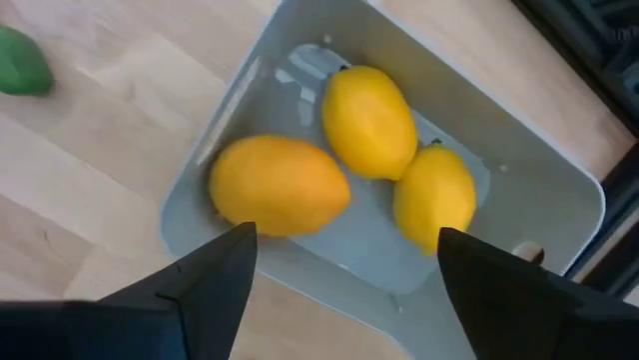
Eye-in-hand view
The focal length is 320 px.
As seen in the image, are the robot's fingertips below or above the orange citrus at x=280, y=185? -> Below
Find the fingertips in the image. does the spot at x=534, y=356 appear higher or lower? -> Lower
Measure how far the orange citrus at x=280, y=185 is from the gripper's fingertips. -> ~7.3 centimeters
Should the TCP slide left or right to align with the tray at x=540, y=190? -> Right
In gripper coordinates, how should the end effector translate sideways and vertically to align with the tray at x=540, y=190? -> Right: 12.6 centimeters; down: 2.0 centimeters
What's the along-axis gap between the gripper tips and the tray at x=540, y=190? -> ~9.0 centimeters
